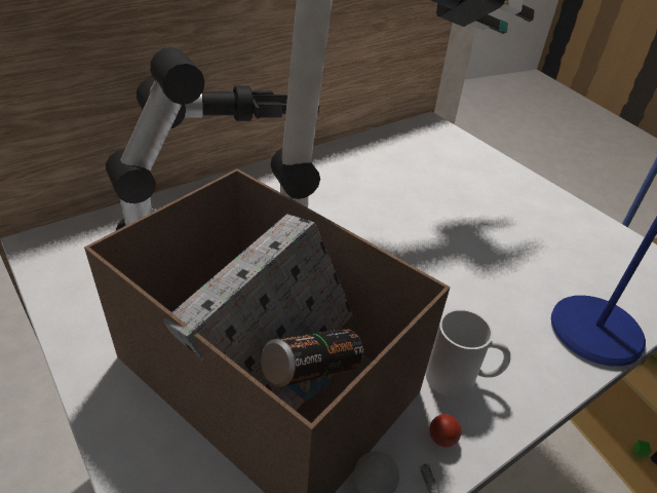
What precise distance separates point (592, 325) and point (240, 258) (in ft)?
2.02

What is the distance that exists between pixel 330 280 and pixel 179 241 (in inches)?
9.72

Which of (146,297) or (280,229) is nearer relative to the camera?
(146,297)

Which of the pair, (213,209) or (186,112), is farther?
(186,112)

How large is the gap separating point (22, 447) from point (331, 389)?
52.51 inches

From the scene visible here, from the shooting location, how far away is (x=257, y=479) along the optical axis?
2.214ft

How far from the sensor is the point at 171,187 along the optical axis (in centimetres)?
117.1

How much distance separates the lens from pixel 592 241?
1.12 m

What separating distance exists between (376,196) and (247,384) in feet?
2.33

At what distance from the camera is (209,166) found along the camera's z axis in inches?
47.16

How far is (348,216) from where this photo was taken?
1132 mm

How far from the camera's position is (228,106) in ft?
3.21

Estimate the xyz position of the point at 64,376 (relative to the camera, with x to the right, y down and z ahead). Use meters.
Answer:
(-0.386, 0.190, 0.793)

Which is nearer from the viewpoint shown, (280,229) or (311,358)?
(311,358)

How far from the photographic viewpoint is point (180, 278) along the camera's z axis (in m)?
0.85

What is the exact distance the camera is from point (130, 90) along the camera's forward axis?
99.9cm

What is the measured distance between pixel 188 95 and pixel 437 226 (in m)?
0.56

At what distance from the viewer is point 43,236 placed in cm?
102.4

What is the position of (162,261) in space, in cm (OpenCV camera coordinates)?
(-24.4, 2.2, 79.9)

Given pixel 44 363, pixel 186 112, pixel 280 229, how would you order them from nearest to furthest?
pixel 280 229, pixel 186 112, pixel 44 363

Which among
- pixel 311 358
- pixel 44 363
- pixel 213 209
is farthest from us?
pixel 44 363

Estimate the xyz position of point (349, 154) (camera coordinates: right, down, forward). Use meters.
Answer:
(0.051, -0.224, 1.322)

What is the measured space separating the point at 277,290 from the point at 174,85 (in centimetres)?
40.2
